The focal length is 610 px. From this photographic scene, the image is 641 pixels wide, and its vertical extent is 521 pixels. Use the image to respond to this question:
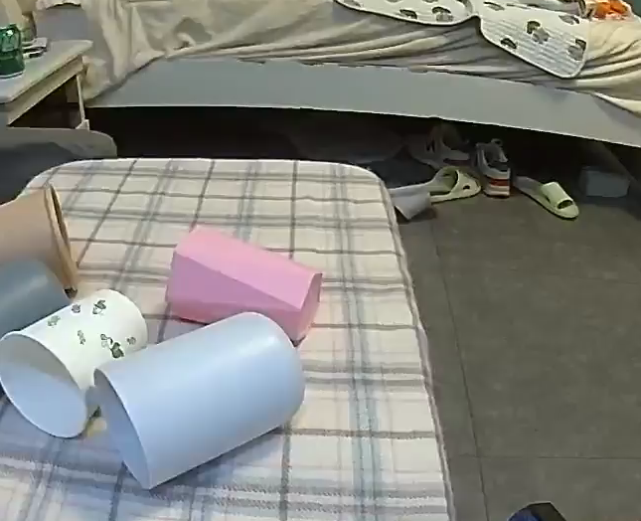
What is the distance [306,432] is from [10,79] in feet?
3.834

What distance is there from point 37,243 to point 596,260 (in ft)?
5.044

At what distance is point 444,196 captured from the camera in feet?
5.882

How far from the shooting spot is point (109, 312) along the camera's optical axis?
0.359m

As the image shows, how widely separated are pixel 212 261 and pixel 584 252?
1.466 metres

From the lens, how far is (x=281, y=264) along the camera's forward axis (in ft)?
1.373

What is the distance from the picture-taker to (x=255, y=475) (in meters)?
0.327

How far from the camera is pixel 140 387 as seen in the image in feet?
0.946

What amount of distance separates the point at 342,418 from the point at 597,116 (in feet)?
5.197

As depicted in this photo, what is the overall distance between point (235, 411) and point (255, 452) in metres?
0.047

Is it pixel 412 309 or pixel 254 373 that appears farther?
pixel 412 309

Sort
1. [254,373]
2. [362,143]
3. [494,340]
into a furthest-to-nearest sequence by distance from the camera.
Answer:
[362,143]
[494,340]
[254,373]

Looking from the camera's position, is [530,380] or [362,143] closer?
[530,380]

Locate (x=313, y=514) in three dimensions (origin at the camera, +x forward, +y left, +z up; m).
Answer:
(0.306, 0.002, -0.134)

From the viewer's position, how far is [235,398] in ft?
1.014

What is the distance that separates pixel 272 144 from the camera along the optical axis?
2020 millimetres

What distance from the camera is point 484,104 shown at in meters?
1.644

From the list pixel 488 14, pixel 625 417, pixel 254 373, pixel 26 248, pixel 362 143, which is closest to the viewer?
pixel 254 373

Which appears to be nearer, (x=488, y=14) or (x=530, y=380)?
(x=530, y=380)

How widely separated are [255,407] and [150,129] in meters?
1.805

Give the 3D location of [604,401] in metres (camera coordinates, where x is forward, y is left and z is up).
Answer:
(1.125, -0.583, -0.269)

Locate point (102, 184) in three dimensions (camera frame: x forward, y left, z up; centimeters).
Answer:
(64.1, 23.7, 8.7)

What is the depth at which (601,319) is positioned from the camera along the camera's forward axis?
136.0 cm
